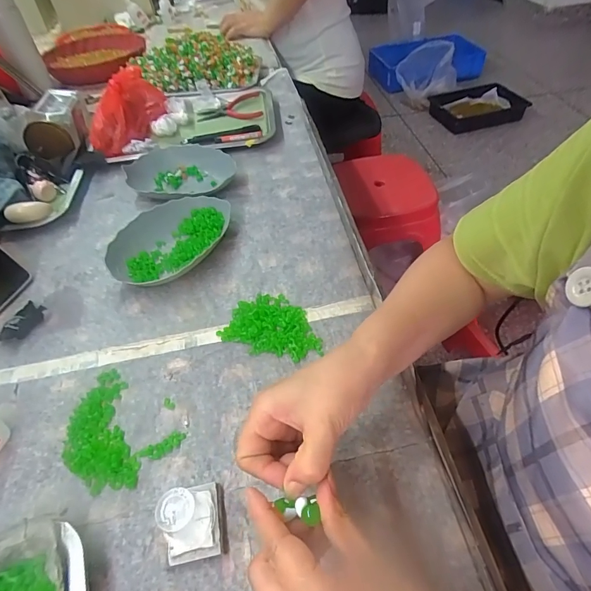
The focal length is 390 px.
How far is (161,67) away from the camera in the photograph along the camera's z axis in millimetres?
762

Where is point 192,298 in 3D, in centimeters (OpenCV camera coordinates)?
(-11.9, 0.4, 45.2)

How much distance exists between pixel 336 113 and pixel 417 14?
1.700 m

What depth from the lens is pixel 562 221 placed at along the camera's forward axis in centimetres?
24.6

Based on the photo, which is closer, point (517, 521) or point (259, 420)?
point (259, 420)

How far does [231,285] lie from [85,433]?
20.6 cm

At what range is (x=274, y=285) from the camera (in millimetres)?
452

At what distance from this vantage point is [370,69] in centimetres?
209.5

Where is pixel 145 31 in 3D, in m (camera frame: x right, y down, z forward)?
(-0.426, -0.749, 1.108)

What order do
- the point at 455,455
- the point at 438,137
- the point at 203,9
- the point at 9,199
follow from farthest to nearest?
the point at 438,137
the point at 203,9
the point at 9,199
the point at 455,455

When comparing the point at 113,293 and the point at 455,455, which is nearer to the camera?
the point at 455,455

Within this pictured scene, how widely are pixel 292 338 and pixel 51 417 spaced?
0.239 m

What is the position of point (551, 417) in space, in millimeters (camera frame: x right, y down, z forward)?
(158, 76, 242)

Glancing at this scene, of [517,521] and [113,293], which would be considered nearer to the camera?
[517,521]

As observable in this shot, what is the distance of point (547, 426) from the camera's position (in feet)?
0.806

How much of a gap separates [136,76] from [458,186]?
2.829 ft

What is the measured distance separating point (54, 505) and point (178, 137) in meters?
0.583

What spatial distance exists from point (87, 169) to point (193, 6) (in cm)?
92.7

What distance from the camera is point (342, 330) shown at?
1.326 ft

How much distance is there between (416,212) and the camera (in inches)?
37.85

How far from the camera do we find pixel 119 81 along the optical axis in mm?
641

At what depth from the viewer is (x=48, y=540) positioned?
28.3cm

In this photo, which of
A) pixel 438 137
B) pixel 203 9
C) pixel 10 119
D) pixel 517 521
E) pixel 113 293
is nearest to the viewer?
pixel 517 521
